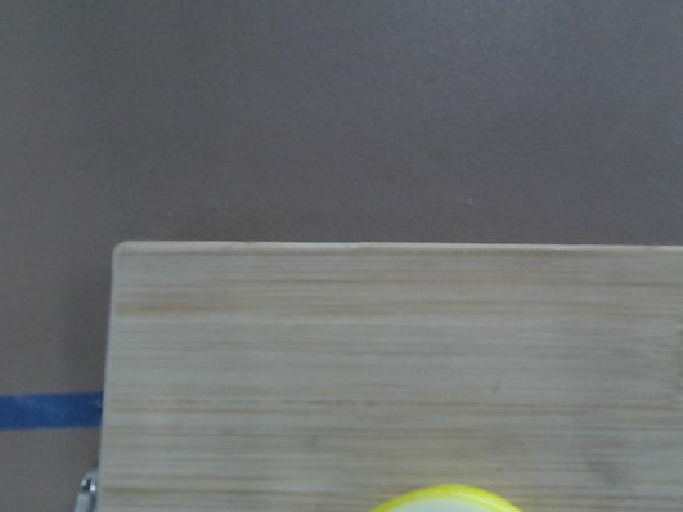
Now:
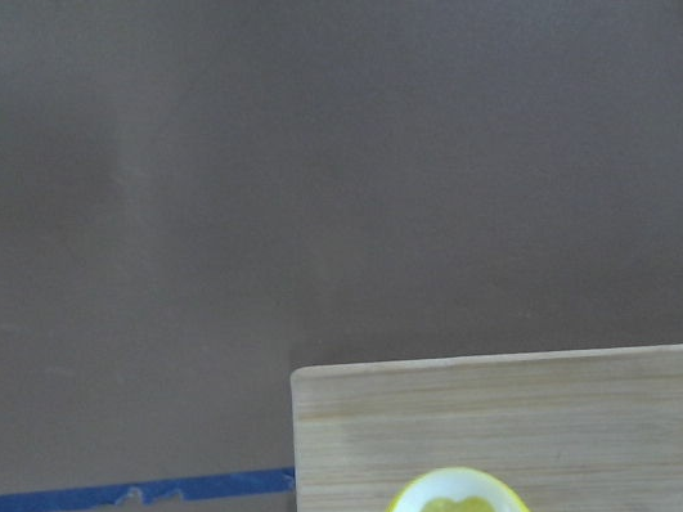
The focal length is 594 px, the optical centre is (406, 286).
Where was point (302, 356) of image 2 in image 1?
[140, 231]
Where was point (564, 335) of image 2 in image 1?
[516, 229]
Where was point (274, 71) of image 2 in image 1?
out of view
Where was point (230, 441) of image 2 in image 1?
[20, 348]
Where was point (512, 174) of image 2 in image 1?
[465, 8]
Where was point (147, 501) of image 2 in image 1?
out of view
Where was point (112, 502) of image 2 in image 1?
out of view
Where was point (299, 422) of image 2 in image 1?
[118, 317]
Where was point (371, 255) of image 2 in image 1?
[258, 98]
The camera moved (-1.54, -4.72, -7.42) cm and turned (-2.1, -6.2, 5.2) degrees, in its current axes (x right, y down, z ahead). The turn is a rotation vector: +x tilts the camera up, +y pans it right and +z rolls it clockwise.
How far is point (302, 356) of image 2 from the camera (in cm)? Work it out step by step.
Match in image 1: (140, 231)
Lens distortion: small
Without the rotation = (140, 231) rotated by (2.1, 6.2, -5.2) degrees = (208, 232)
Disparity in y = 232 - 356 = -124 px
Pixels from centre = 232 - 286 = -54 px
Depth = (focal length * move down - pixels from centre * move ahead) / disparity = (594 * (-4.72) - (-54) * (-7.42)) / (-124) = (-2803.68 - 400.68) / (-124) = -3204.36 / (-124) = 25.8 cm
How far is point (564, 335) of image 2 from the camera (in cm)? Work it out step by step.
Match in image 1: (516, 229)
Lens distortion: small
Without the rotation = (516, 229) rotated by (2.1, 6.2, -5.2) degrees = (578, 192)
Disparity in y = 192 - 335 = -143 px
Pixels from centre = 192 - 286 = -94 px
Depth = (focal length * move down - pixels from centre * move ahead) / disparity = (594 * (-4.72) - (-94) * (-7.42)) / (-143) = (-2803.68 - 697.48) / (-143) = -3501.16 / (-143) = 24.5 cm
